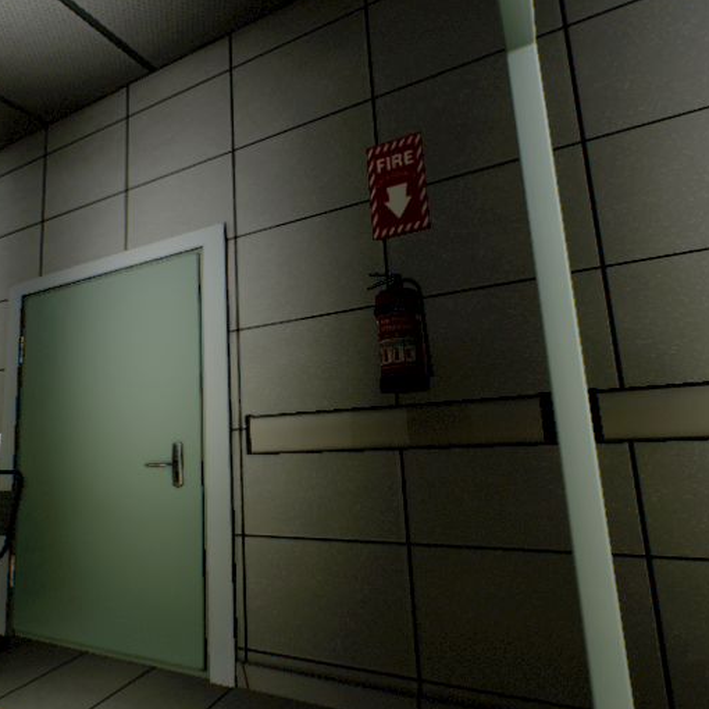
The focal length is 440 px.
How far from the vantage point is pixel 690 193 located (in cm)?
148

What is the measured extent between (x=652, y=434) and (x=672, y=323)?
0.38m

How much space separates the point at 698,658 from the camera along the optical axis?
137 cm

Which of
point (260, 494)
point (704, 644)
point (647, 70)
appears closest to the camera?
point (704, 644)

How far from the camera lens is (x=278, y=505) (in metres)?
2.05

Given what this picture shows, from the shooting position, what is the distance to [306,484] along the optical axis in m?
2.00

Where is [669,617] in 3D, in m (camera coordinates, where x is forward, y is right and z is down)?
(1.41, 0.99, 0.83)

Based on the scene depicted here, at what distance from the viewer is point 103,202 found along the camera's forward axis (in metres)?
2.78

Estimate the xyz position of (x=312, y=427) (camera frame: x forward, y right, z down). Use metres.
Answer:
(1.96, -0.19, 0.32)

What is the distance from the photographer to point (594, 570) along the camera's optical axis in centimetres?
88

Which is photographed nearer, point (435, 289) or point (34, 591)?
point (435, 289)

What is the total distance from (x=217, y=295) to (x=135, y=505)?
1.20m

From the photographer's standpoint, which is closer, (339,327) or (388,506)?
(388,506)

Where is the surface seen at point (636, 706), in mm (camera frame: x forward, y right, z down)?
(1431, 894, 1116)

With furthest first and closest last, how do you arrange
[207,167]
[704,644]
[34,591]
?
[34,591]
[207,167]
[704,644]

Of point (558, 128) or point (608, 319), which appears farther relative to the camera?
point (558, 128)

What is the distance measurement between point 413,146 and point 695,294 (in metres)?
1.22

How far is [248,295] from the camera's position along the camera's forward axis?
88.0 inches

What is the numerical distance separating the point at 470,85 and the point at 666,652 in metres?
2.17

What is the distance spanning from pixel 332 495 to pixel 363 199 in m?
1.32

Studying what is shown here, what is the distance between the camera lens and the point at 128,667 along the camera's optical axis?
2259mm

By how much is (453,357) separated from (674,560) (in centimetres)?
96

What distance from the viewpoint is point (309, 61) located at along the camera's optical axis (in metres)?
2.21
